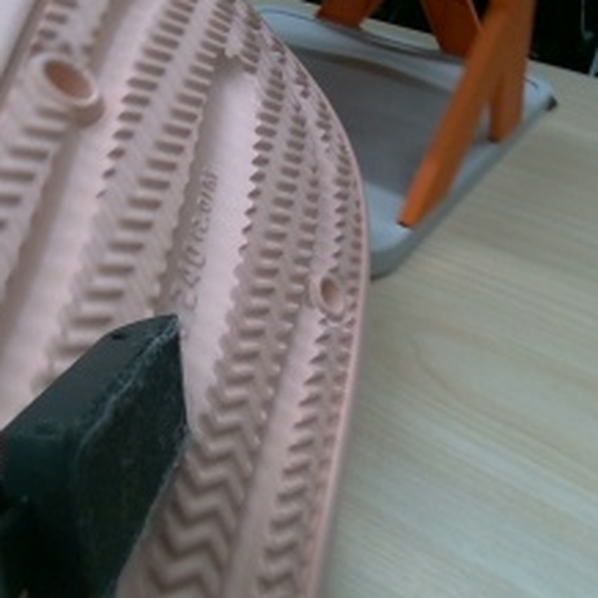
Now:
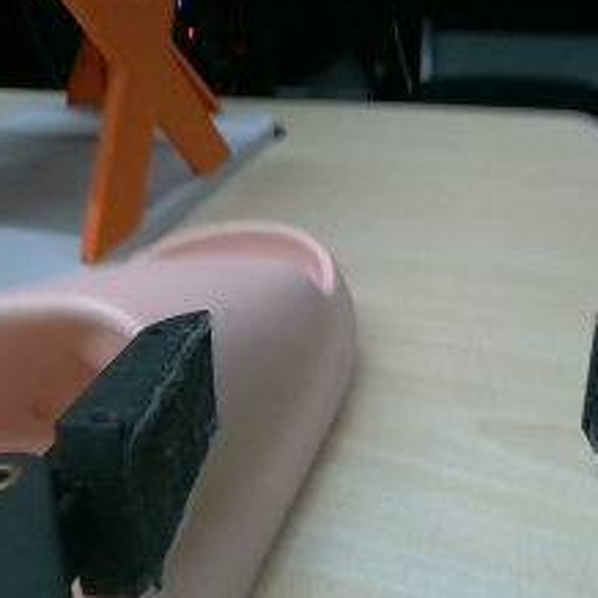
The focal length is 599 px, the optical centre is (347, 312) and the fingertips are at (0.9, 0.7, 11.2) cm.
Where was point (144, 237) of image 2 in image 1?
[447, 204]
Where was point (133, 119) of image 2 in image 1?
[488, 74]
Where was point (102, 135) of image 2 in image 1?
[455, 85]
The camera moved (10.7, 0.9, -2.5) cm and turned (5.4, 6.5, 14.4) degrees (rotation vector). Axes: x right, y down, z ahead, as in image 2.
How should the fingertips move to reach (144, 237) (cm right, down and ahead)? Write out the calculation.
Match in image 1: (447, 204)
Lens distortion: small
Corrected for the turn = (447, 204) rotated by (-5.4, -6.5, -14.4) degrees = (356, 249)
Parallax in x = 356 − 144 = 212 px
Pixels from centre = 356 − 347 = 9 px
Depth = (focal length × move right − pixels from centre × move ahead) / parallax = (599 × 10.7 − 9 × (-2.5)) / 212 = (6409.3 − (-22.5)) / 212 = 6431.8 / 212 = 30.3 cm
Right of the camera = (x − centre x) × depth / focal length = (144 − 347) × 30.3 / 599 = -10.3 cm
Down from the camera = (y − centre y) × depth / focal length = (237 − 312) × 30.3 / 599 = -3.8 cm
Offset = (right, down, depth) − fingertips = (-10.3, -3.8, 30.3) − (0.9, 0.7, 11.2) = (-11.2, -4.5, 19.1) cm
Is that point where the fingertips would close? no
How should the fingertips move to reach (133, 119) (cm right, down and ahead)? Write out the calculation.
Match in image 1: (488, 74)
Lens distortion: small
Corrected for the turn = (488, 74) rotated by (-5.4, -6.5, -14.4) degrees = (362, 122)
Parallax in x = 362 − 133 = 229 px
Pixels from centre = 362 − 347 = 15 px
Depth = (focal length × move right − pixels from centre × move ahead) / parallax = (599 × 10.7 − 15 × (-2.5)) / 229 = (6409.3 − (-37.5)) / 229 = 6446.8 / 229 = 28.2 cm
Right of the camera ≈ -10.2 cm
Down from the camera ≈ -9.2 cm
Offset = (right, down, depth) − fingertips = (-10.2, -9.2, 28.2) − (0.9, 0.7, 11.2) = (-11.1, -9.9, 17.0) cm
Is that point where the fingertips would close? no
